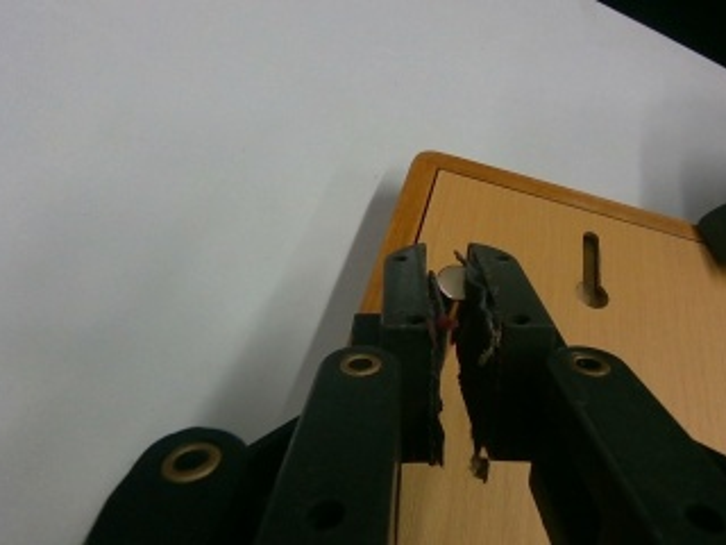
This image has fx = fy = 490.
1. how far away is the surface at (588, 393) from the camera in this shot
61mm or so.
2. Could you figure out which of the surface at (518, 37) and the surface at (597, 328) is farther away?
The surface at (518, 37), I'd say.
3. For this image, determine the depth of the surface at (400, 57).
Close to 233mm.
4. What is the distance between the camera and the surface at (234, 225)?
157mm from the camera.
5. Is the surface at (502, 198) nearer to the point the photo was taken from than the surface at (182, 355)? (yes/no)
no
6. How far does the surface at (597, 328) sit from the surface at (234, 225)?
Approximately 110mm.
